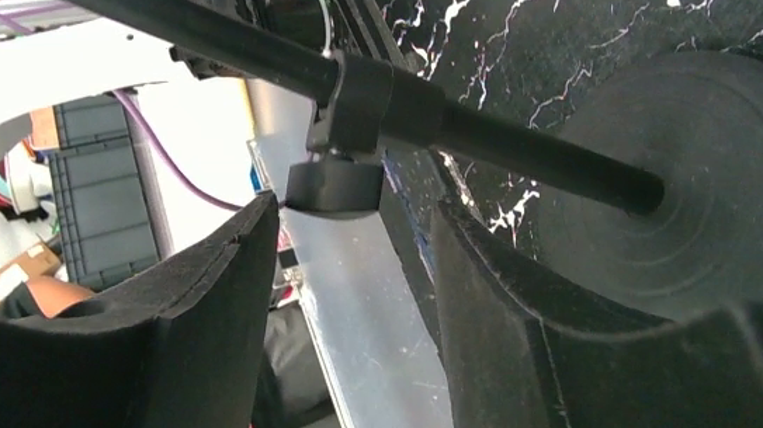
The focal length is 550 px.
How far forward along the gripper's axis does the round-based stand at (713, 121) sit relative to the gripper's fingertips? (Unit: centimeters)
roughly 4.0 centimeters
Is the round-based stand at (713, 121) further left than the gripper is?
no
